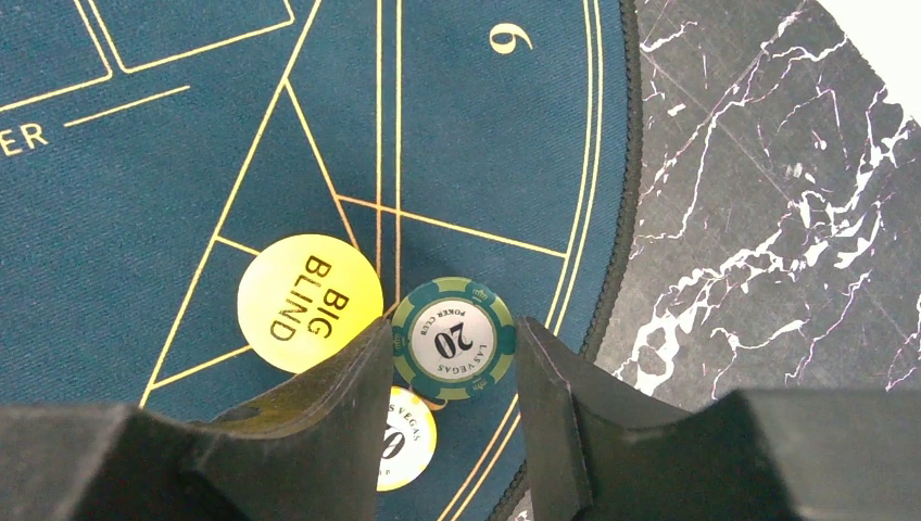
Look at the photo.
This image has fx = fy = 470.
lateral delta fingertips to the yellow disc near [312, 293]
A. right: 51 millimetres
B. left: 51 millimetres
B.

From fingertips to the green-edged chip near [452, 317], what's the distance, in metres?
0.003 metres

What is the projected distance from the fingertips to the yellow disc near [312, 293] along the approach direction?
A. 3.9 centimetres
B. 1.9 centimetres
B.

